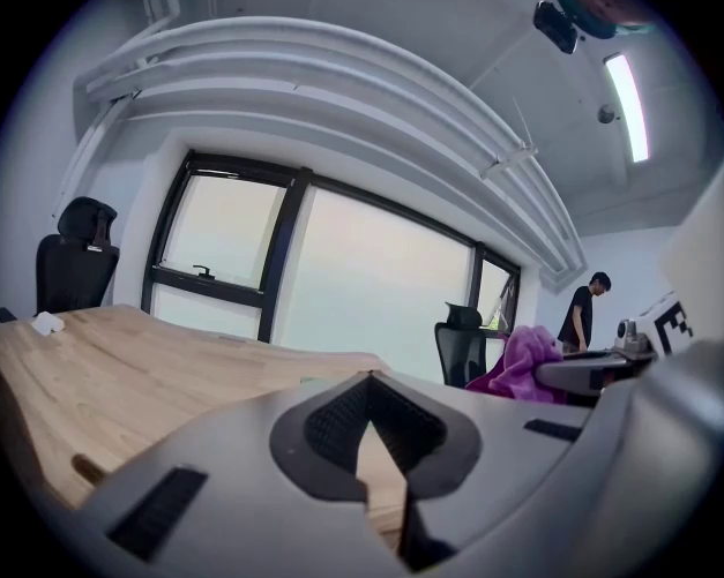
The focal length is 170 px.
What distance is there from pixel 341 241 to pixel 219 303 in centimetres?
85.1

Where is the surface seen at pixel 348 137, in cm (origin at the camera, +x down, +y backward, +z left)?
(-80.3, -75.0, 7.8)

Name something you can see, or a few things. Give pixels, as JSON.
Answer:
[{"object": "person", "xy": [581, 310]}]

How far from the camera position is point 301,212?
1.022 meters

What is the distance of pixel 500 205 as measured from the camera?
1020 millimetres

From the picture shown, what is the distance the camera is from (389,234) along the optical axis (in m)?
1.218

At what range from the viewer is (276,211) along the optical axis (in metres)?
0.986

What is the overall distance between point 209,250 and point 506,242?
216.4cm

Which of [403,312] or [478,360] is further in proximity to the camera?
[403,312]

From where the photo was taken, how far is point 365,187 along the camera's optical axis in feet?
3.392

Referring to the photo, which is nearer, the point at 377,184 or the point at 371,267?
the point at 377,184

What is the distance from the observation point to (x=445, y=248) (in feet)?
4.426

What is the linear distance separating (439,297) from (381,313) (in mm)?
516

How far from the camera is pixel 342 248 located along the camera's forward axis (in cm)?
113.5

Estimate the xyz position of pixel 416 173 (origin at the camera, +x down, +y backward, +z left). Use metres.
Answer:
(-0.670, -0.872, -0.311)

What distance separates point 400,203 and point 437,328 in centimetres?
86.2

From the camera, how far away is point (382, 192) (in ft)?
3.427

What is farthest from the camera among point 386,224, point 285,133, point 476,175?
point 386,224
